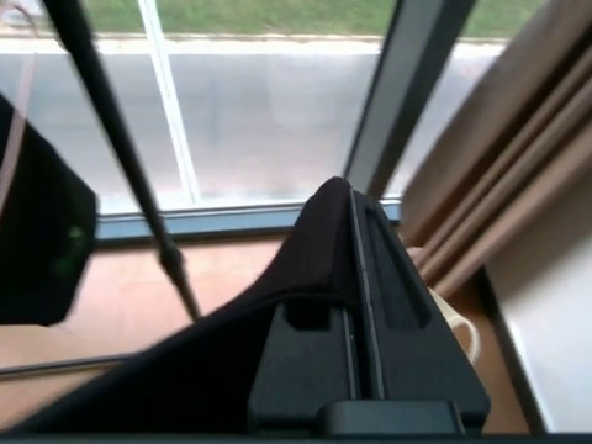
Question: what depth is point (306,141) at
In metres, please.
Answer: It's 1.355 metres away.

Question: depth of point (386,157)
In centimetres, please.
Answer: Its depth is about 109.4 centimetres.

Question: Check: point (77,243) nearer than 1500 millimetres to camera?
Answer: Yes

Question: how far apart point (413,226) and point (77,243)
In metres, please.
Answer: Just about 1.064 metres.

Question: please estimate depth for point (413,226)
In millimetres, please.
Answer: About 1419 millimetres.

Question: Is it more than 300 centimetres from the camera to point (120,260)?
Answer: No

